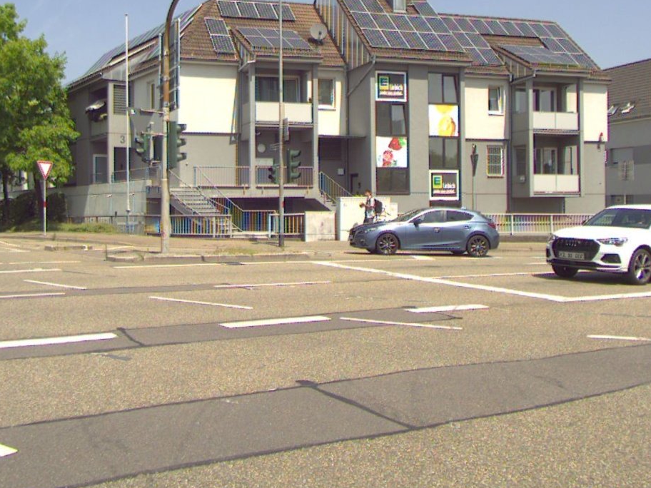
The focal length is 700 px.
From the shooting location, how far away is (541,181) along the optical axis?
125 feet

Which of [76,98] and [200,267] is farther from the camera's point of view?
[76,98]

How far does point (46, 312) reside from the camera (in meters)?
8.10

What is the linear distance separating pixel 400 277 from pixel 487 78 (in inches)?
1062

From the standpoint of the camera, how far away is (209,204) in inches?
1164

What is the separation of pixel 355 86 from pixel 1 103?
665 inches

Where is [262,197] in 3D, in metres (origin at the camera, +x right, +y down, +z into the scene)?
(-3.08, -2.12, 33.53)

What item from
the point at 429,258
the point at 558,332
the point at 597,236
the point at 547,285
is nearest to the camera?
the point at 558,332

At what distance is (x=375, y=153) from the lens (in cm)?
3318

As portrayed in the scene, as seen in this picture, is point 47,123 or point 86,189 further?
point 86,189

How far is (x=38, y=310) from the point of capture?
8240 mm

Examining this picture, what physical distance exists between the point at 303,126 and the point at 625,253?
20.2 meters

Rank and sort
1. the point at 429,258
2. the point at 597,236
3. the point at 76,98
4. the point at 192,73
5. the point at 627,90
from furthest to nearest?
the point at 627,90
the point at 76,98
the point at 192,73
the point at 429,258
the point at 597,236

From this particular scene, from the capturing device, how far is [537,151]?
39963 millimetres

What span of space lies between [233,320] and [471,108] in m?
31.7

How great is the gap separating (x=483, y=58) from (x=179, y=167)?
1720cm

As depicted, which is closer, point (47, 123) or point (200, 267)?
point (200, 267)

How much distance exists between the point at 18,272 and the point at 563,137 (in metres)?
33.5

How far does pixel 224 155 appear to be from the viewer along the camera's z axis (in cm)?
3248

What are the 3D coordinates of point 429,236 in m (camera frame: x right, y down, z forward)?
(2.98, -0.25, 21.70)

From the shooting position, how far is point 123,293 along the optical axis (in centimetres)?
1022

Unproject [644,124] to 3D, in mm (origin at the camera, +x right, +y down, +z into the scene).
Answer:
(21187, -7899, 51405)

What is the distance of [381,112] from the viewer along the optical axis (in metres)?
35.9
